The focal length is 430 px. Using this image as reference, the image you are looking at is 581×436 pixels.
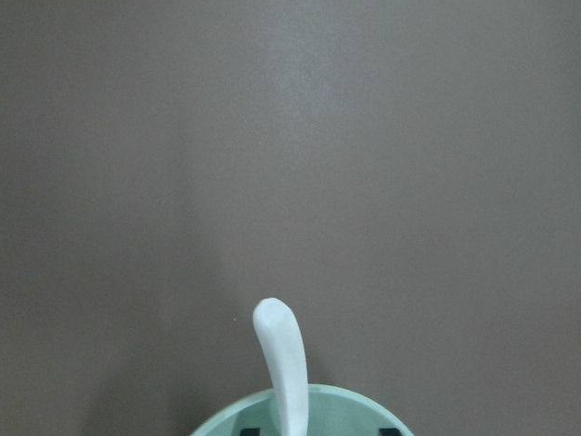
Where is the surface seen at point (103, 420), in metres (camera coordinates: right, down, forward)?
(-0.091, 0.098, 0.208)

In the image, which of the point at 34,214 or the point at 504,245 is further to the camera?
the point at 504,245

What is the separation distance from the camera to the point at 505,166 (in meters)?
0.300

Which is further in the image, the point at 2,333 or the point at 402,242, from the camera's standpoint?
the point at 402,242

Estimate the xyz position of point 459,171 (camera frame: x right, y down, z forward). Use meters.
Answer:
(0.114, -0.031, 0.289)

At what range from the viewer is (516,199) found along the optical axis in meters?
0.298

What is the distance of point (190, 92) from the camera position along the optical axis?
0.816 ft

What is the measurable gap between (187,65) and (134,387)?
7.03 inches

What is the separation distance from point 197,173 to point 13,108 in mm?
98

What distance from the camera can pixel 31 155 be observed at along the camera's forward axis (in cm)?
22.0

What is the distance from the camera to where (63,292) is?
0.213 m

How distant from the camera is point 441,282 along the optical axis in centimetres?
27.1

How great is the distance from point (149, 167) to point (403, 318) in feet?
0.563

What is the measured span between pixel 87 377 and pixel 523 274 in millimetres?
270

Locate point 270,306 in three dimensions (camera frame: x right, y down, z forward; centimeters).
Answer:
(-1.1, 4.9, 23.7)

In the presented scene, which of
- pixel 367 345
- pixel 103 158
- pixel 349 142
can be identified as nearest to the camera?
pixel 103 158

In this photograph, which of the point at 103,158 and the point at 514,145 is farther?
the point at 514,145

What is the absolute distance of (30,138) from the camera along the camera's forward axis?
22.1 centimetres

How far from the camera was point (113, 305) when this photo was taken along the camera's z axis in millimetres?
218

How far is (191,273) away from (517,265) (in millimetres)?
214

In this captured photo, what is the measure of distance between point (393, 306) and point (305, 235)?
69 mm

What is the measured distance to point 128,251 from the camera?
22.4 centimetres

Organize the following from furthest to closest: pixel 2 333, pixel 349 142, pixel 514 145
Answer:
pixel 514 145
pixel 349 142
pixel 2 333
